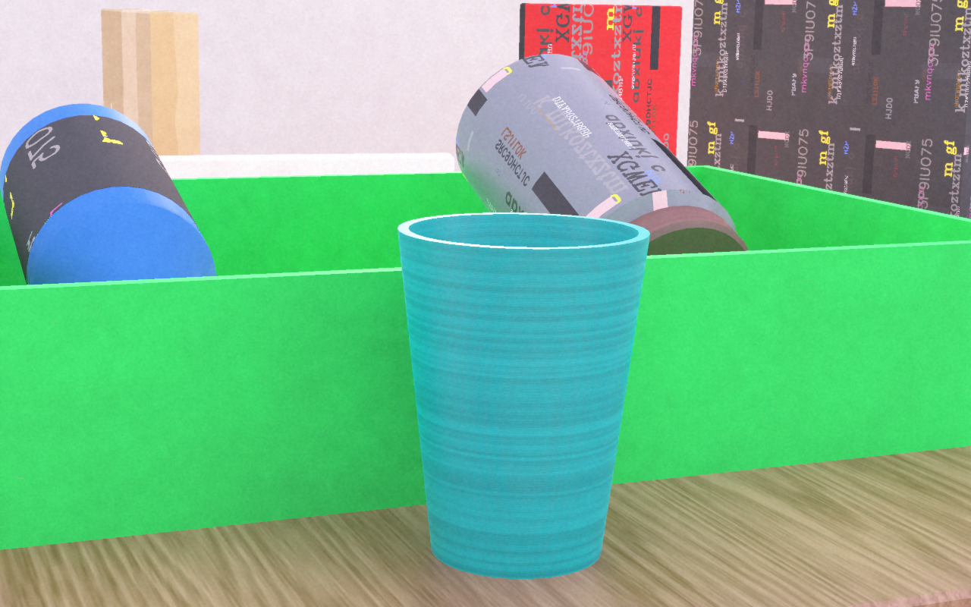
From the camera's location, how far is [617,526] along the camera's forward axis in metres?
0.476

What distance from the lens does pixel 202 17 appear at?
433.9 cm

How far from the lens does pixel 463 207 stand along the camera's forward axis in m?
0.755

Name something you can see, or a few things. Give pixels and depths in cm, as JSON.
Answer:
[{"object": "bottle", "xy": [95, 202], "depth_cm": 54.0}]

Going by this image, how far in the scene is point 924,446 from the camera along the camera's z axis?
564 mm

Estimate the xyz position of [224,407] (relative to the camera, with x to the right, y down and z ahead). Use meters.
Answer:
(-0.077, 0.031, 0.464)

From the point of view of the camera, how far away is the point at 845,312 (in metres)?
0.541

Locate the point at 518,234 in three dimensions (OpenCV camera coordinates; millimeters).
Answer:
(10, -21, 470)

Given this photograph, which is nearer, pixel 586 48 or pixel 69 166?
pixel 69 166

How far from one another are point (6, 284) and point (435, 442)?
1.048 ft

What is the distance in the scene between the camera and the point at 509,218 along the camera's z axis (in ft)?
1.541

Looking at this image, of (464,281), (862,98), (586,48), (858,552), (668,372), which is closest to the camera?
(464,281)

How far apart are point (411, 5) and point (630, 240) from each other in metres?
3.680

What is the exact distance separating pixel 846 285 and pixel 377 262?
0.885 feet

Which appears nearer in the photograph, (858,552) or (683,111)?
(858,552)

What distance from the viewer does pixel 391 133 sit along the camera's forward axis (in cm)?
410.8

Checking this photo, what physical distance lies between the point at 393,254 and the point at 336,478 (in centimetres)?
27.6

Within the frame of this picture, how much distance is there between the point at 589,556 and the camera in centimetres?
44.1
